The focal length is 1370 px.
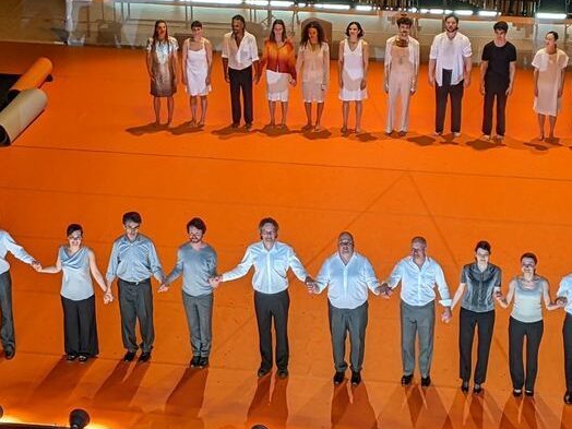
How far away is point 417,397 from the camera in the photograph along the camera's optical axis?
10.3m

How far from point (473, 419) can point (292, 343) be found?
5.49 feet

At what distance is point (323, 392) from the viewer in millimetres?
10398

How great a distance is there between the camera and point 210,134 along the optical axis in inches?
567

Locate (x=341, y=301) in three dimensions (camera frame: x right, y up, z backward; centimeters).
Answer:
(41, -65, -1013)

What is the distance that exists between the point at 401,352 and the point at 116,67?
6.89 meters

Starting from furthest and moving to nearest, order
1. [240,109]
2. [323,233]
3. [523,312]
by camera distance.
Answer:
[240,109] > [323,233] > [523,312]

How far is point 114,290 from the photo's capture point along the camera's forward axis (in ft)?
38.8

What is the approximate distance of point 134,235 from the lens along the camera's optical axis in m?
10.3

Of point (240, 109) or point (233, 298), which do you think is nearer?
point (233, 298)

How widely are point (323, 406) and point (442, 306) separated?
1161 mm

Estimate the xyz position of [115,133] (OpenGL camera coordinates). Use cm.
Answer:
(-180, 85, -1440)

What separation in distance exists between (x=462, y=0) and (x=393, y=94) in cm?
347

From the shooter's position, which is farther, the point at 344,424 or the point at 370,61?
the point at 370,61

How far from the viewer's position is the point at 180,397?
10.3 metres

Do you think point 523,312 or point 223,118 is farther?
point 223,118

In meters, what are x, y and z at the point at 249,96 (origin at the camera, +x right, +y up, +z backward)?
(-0.39, 1.24, -14.50)

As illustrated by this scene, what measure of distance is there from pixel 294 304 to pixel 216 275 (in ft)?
4.63

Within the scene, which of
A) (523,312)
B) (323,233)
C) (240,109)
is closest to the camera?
(523,312)

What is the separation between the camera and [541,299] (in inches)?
391

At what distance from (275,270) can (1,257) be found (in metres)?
2.13

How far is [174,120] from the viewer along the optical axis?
581 inches

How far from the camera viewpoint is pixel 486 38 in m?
16.8
